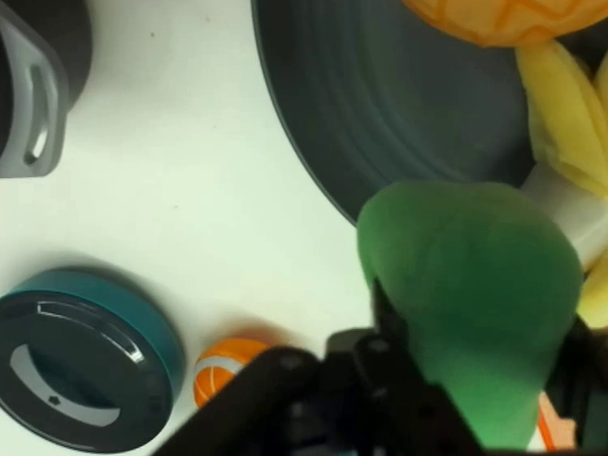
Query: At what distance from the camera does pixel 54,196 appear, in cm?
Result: Close to 31.7 cm.
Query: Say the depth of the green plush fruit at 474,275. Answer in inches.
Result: Roughly 5.6 in from the viewpoint.
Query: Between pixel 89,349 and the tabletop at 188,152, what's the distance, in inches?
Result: Looks like 4.6 in.
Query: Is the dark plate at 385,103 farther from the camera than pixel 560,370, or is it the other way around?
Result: Looks like the dark plate at 385,103.
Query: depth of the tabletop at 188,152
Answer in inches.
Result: Looks like 11.5 in.
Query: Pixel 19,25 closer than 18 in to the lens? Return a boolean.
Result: true
